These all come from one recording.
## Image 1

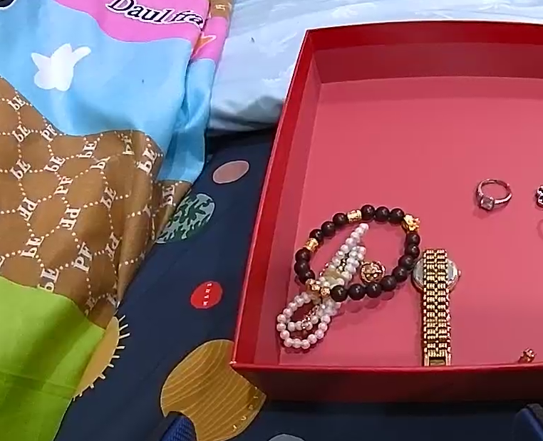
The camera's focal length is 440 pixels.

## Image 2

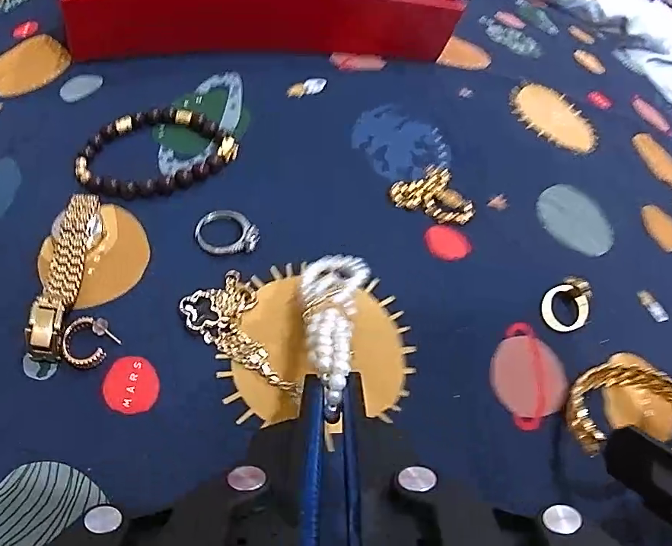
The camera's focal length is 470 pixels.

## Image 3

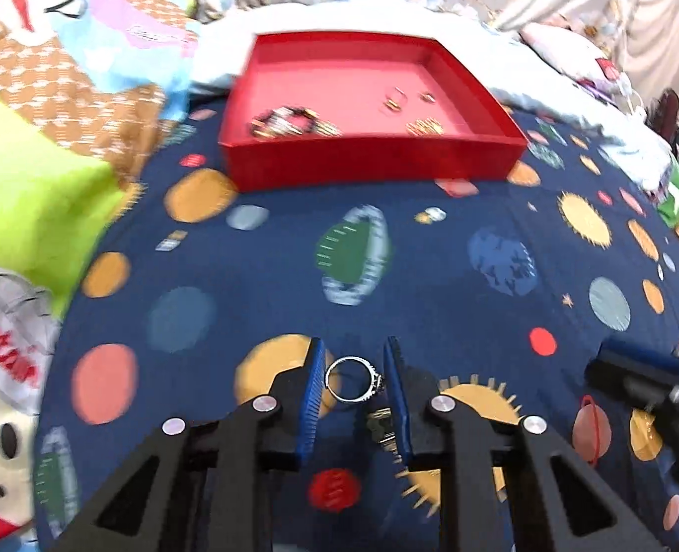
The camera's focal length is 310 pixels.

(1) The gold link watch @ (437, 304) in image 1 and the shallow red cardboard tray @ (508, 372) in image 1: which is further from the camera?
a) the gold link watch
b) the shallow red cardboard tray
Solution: a
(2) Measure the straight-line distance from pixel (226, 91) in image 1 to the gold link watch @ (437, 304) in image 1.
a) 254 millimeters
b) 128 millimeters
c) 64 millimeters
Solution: a
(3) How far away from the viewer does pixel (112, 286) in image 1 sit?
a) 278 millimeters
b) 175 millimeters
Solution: a
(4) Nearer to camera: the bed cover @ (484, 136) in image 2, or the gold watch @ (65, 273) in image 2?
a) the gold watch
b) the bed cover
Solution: a
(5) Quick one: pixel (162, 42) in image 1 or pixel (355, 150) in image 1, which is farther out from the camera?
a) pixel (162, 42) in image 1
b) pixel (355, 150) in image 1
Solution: a
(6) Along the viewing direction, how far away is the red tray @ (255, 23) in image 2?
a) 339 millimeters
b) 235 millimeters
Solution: b
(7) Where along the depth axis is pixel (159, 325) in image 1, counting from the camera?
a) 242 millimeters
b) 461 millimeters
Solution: a
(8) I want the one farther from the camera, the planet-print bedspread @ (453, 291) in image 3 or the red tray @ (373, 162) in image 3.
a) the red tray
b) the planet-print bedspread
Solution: a
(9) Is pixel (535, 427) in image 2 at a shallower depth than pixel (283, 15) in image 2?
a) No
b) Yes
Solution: b
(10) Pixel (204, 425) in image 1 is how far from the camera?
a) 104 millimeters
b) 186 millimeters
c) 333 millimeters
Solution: b
